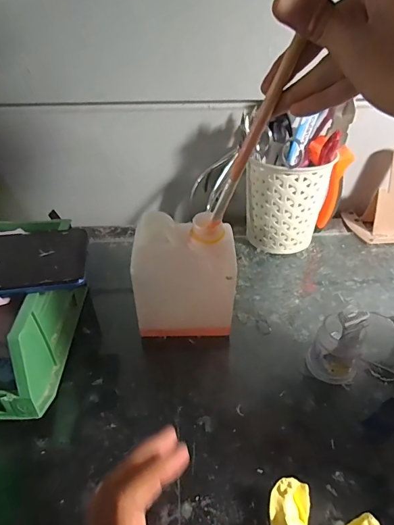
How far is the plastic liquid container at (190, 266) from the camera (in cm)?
34.2
